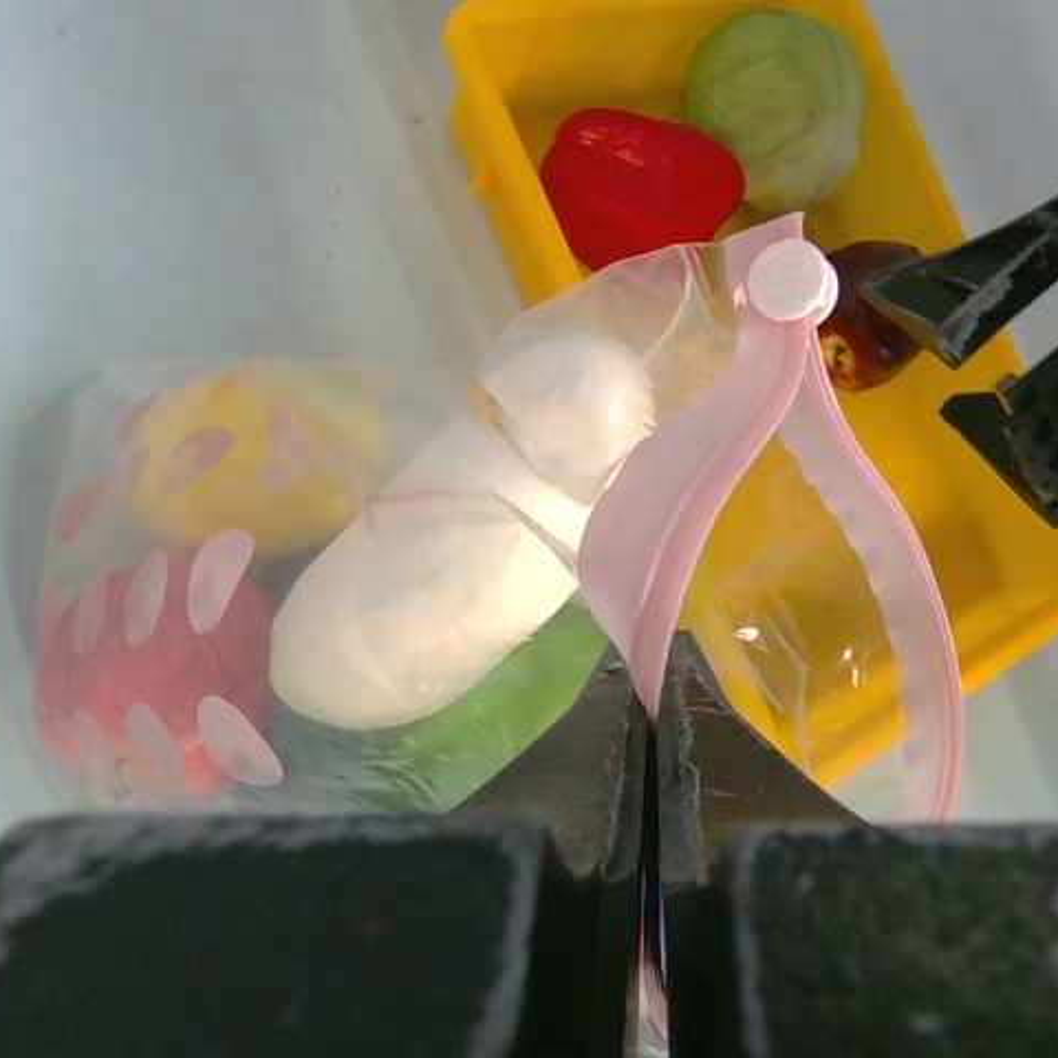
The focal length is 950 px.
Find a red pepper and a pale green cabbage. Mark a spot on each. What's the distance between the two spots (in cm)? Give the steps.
Red pepper: pixel (644, 181), depth ~ 42.8 cm
Pale green cabbage: pixel (774, 71), depth ~ 45.1 cm
Difference across the image ~ 8.7 cm
Depth difference = 45.1 - 42.8 = 2.3 cm
Straight-line distance = sqrt(difference across the image**2 + depth difference**2) = sqrt(8.7**2 + 2.3**2) = 9.0 cm
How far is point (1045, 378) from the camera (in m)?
0.350
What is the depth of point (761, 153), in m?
0.462
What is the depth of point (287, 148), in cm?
41.8
